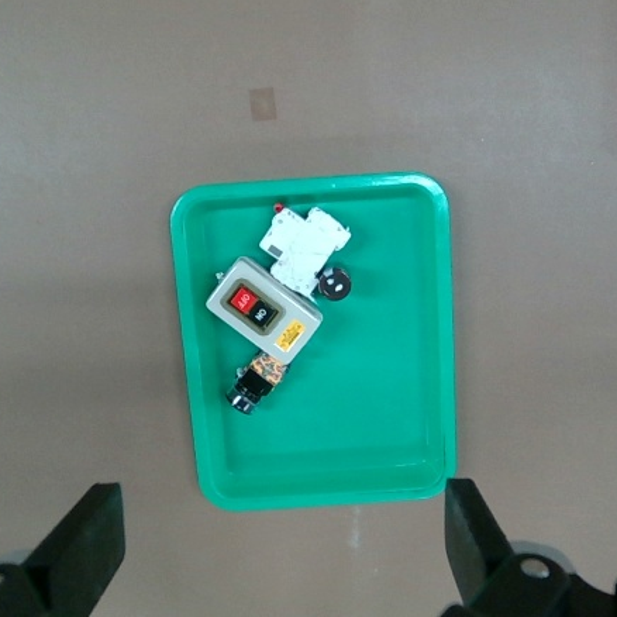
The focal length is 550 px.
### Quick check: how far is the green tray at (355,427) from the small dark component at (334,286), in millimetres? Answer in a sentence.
The distance separating the green tray at (355,427) and the small dark component at (334,286) is roughly 169 millimetres.

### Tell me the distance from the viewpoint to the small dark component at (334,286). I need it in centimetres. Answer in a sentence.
The depth of the small dark component at (334,286) is 49.9 centimetres.

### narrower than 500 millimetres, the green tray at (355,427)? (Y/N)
Y.

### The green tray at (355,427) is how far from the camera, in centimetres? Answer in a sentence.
The camera sees the green tray at (355,427) at a depth of 57.6 centimetres.

